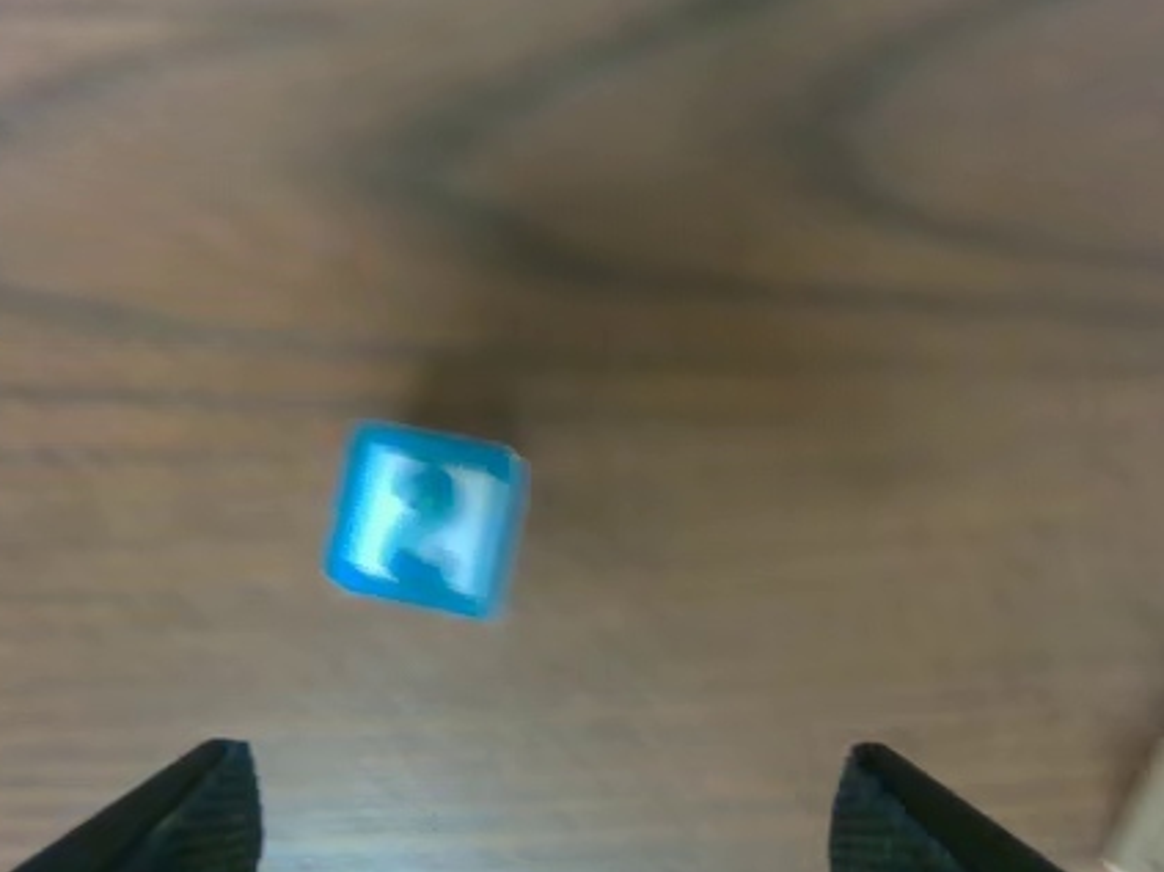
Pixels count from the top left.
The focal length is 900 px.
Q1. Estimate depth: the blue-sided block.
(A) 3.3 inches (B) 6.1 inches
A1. (B)

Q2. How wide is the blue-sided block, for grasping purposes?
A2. 1.2 inches

